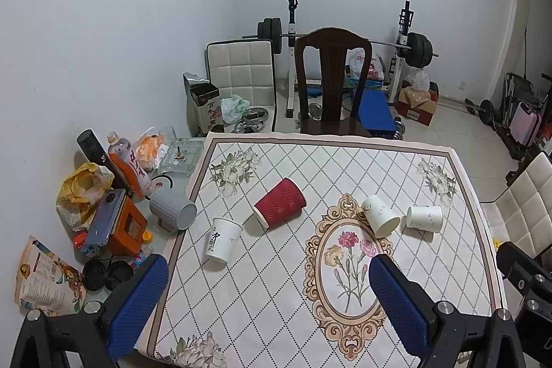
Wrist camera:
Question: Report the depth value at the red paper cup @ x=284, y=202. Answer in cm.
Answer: 53.6 cm

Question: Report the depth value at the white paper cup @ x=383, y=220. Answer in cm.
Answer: 48.7 cm

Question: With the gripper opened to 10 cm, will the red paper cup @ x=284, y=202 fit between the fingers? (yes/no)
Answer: yes

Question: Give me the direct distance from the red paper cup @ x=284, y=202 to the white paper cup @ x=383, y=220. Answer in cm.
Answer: 22.6 cm

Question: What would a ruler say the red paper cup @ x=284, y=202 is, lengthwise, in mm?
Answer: 112 mm

